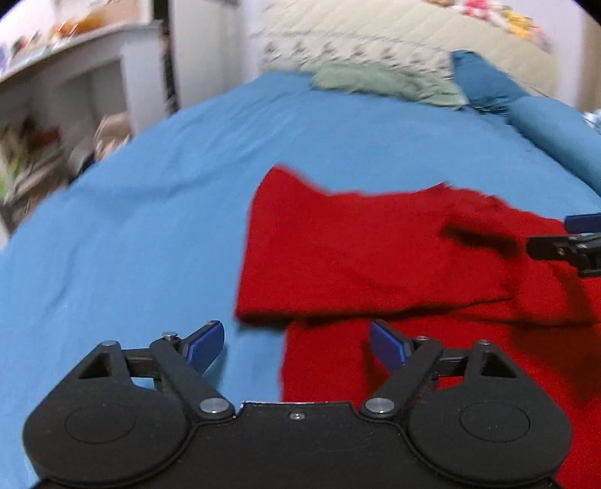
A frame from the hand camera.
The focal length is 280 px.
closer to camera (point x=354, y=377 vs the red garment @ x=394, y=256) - point x=354, y=377
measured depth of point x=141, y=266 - 0.21 metres
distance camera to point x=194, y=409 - 0.06 metres
